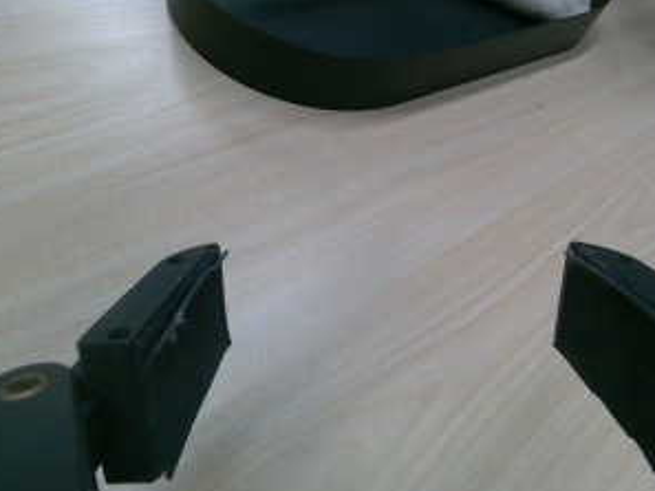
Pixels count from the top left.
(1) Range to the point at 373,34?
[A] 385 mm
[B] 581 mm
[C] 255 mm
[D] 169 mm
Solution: C
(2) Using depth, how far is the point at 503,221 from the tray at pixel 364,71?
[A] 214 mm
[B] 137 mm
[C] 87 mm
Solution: C
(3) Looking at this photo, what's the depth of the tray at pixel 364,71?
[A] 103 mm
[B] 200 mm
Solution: B
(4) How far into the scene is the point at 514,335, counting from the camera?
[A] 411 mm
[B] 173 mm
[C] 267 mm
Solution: B
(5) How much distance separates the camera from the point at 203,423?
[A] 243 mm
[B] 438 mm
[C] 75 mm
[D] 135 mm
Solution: D
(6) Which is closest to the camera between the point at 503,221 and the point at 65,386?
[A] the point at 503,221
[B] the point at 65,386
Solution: B
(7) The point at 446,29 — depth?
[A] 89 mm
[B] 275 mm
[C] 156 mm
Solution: B
